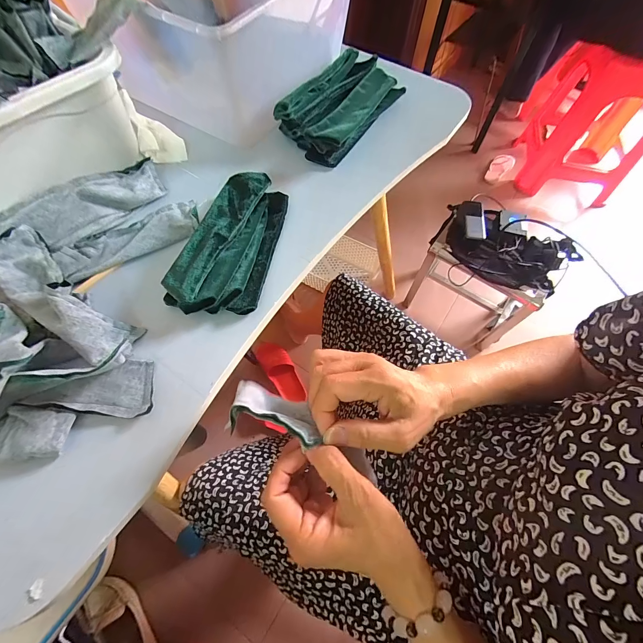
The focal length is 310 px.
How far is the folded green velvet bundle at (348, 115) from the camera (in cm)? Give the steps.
Edge pixels: (289, 138), (375, 56)
True size ≈ 17.3 cm
Size in the image = √((375 − 289)² + (138 − 56)²) = 119 px
Distance = focal length × true size ÷ size in the image = 310 × 17.3 ÷ 119 = 45.1 cm
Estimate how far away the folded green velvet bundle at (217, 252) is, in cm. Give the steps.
Edge pixels: (270, 179), (183, 312)
True size ≈ 17.0 cm
Size in the image = √((270 − 183)² + (312 − 179)²) = 159 px
Distance = focal length × true size ÷ size in the image = 310 × 17.0 ÷ 159 = 33.1 cm
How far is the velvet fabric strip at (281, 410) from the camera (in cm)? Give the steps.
Edge pixels: (228, 418), (323, 440)
True size ≈ 8.0 cm
Size in the image = √((323 − 228)² + (440 − 418)²) = 98 px
Distance = focal length × true size ÷ size in the image = 310 × 8.0 ÷ 98 = 25.3 cm
